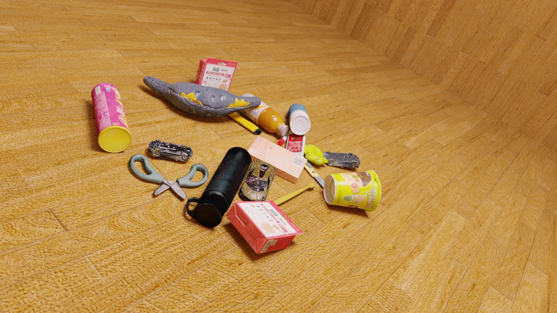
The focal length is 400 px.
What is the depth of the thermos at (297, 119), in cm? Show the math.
Opposite edges: (293, 104), (304, 134)
Real span across the view ≈ 10.7 cm
Apparent span = sqrt((304 - 293)^2 + (134 - 104)^2) = 32 px
Depth = focal length * real span / apparent span = 400 * 10.7 / 32 = 133.8 cm
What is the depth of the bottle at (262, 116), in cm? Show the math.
Opposite edges: (248, 108), (285, 135)
Real span across the view ≈ 14.4 cm
Apparent span = sqrt((285 - 248)^2 + (135 - 108)^2) = 46 px
Depth = focal length * real span / apparent span = 400 * 14.4 / 46 = 125.2 cm
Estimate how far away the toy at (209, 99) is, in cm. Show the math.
Opposite edges: (143, 80), (259, 105)
Real span across the view ≈ 34.9 cm
Apparent span = sqrt((259 - 143)^2 + (105 - 80)^2) = 119 px
Depth = focal length * real span / apparent span = 400 * 34.9 / 119 = 117.3 cm
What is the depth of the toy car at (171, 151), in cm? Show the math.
Opposite edges: (148, 146), (192, 155)
Real span across the view ≈ 10.9 cm
Apparent span = sqrt((192 - 148)^2 + (155 - 146)^2) = 45 px
Depth = focal length * real span / apparent span = 400 * 10.9 / 45 = 96.9 cm
